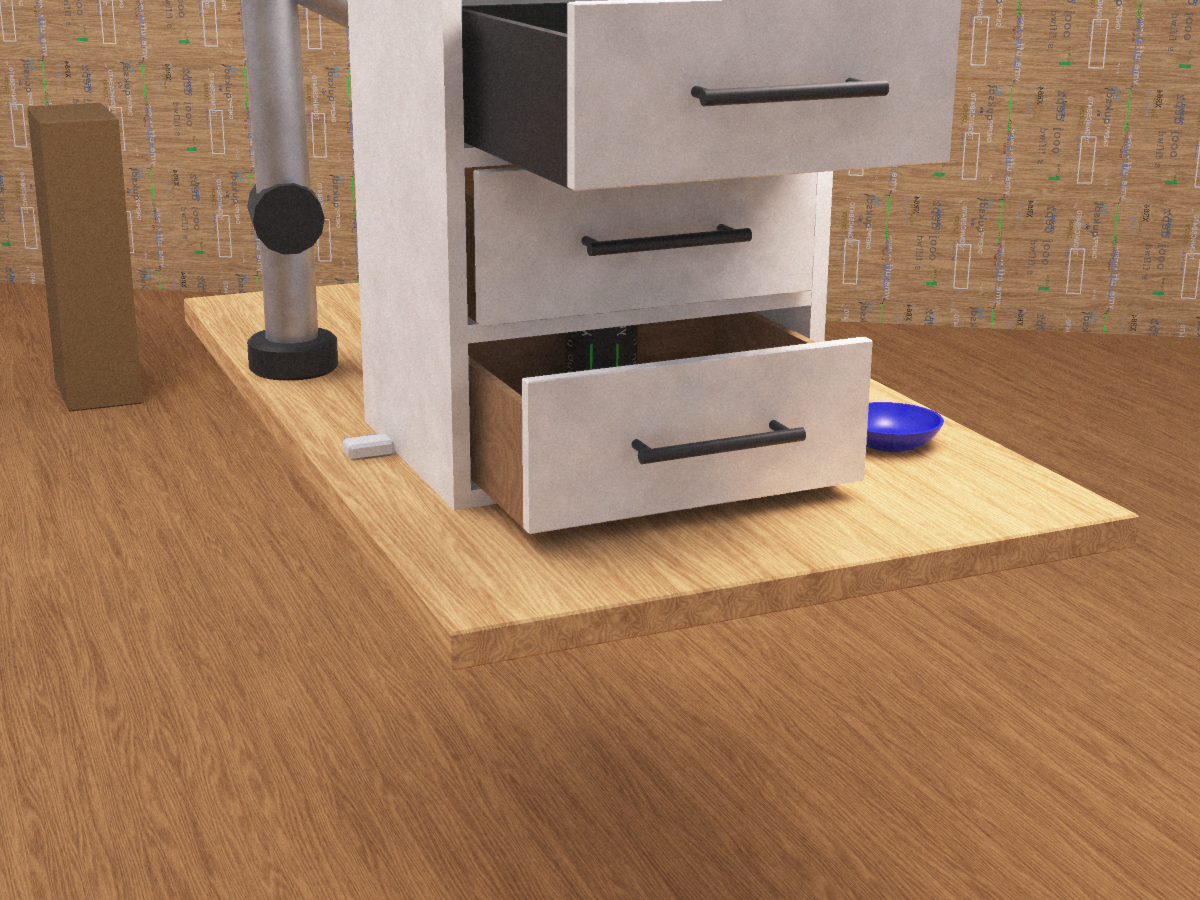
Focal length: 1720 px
(1) Is the bowl located at (900,426) at a shallower depth than point (1050,79)?
Solution: Yep.
(2) Is the gap between the camera and the charger located at (368,446) smaller than 0.8 meters?
Solution: Nope.
(3) what's the real distance the charger located at (368,446) to the bowl located at (900,426)
In meters, please.
Solution: Straight line: 0.49 meters.
(4) Checking: how far is point (730,273) from my camera right now (meters)?
Solution: 1.45 meters, roughly.
(5) what depth is point (771,218) at
In meters, please.
Solution: 1.45 meters, roughly.
